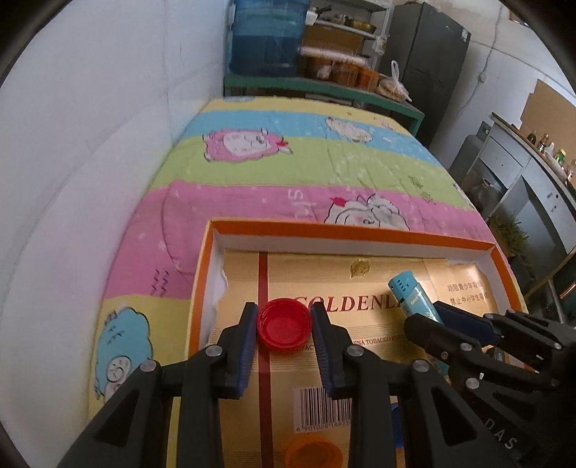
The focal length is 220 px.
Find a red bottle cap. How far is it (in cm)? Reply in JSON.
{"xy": [284, 328], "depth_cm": 12.0}
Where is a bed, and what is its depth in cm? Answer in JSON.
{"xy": [288, 158], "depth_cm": 25.6}
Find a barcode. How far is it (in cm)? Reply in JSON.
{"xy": [322, 410], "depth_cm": 9.9}
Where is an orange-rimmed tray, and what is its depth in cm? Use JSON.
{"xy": [345, 230], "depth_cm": 15.1}
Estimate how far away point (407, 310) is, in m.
0.13
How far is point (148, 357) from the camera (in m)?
0.11
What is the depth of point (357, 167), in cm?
26.5
